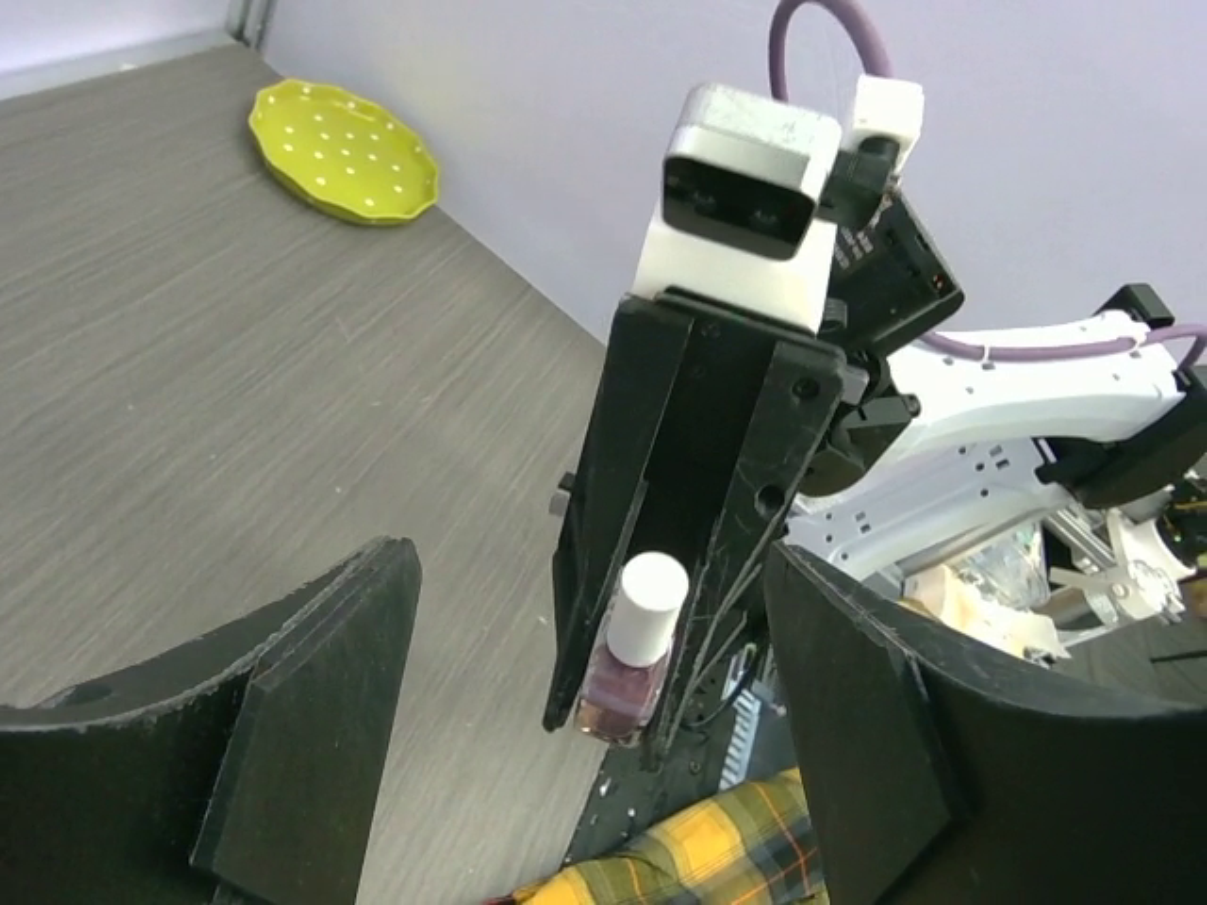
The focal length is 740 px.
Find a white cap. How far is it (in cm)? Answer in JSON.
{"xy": [651, 589], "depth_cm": 17.1}
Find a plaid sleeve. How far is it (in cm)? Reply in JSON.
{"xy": [740, 847], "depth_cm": 54.4}
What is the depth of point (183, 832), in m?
0.065
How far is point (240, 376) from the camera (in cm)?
57.9
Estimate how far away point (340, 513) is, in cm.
56.4
